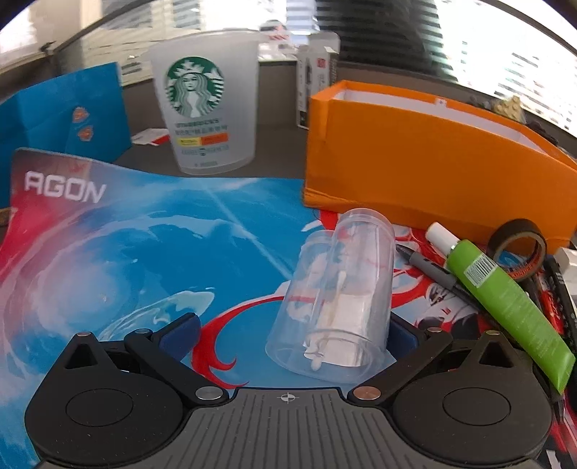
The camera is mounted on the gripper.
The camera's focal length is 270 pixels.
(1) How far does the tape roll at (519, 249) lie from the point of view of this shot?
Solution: Depth: 195 millimetres.
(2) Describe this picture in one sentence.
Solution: A black two-fingered gripper is in front of a clear plastic-looking object on a colourful printed surface, with an orange box, a Starbucks cup and a clutter of pens and other small items around it.
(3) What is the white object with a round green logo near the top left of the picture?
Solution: A Starbucks cup
